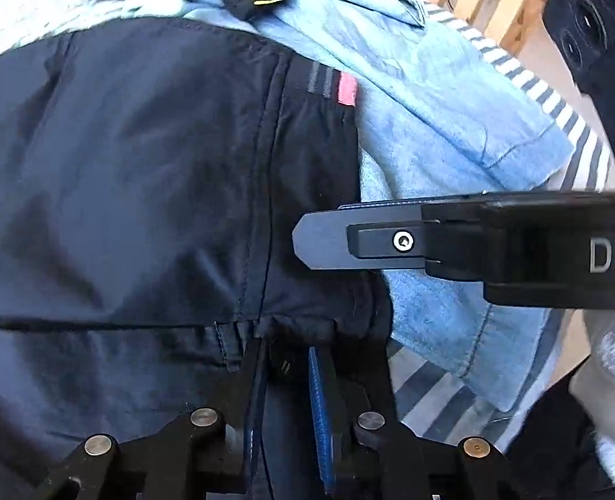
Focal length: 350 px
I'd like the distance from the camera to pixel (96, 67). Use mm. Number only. 165
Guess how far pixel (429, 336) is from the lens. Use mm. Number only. 145
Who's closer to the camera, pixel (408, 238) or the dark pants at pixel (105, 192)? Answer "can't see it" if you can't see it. pixel (408, 238)
